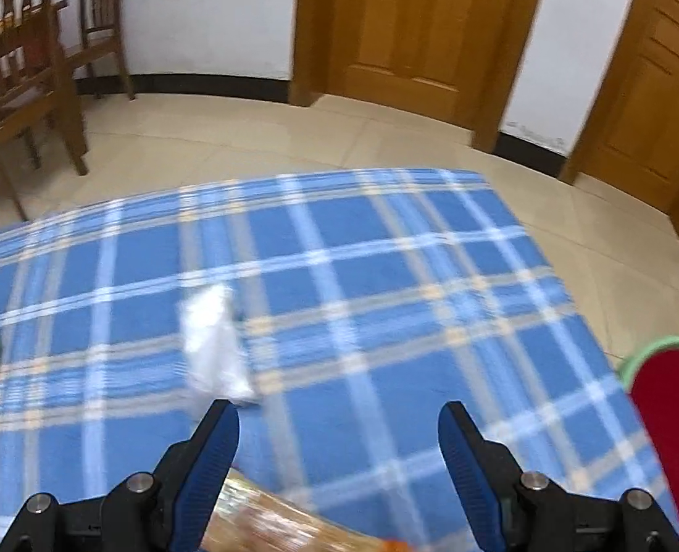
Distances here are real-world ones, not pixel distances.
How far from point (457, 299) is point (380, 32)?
1768 mm

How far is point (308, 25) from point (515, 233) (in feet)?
5.19

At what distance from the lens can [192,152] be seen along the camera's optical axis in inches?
55.38

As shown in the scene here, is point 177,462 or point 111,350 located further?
point 111,350

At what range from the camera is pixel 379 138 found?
1566 millimetres

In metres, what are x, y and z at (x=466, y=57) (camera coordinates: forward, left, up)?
(1.504, -0.585, 1.042)

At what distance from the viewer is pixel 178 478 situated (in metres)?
0.07

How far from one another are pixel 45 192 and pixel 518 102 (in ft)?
6.69

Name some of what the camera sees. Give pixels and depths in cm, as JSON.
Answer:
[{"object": "crumpled white tissue", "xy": [215, 342], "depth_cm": 18.1}, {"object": "blue plaid table", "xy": [379, 283], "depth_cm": 25.1}, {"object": "orange snack packet", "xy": [305, 549], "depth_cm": 12.5}]

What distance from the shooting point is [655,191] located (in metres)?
1.54

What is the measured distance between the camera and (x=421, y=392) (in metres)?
0.20

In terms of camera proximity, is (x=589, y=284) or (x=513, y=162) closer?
(x=589, y=284)

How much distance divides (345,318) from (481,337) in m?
0.09

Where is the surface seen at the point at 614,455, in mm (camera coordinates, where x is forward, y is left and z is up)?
(174, -175, -109)

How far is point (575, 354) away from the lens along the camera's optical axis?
22.4 cm

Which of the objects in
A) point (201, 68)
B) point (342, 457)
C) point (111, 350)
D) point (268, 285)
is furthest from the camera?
point (201, 68)

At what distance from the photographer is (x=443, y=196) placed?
329 mm

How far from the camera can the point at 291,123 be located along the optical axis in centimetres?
159.9
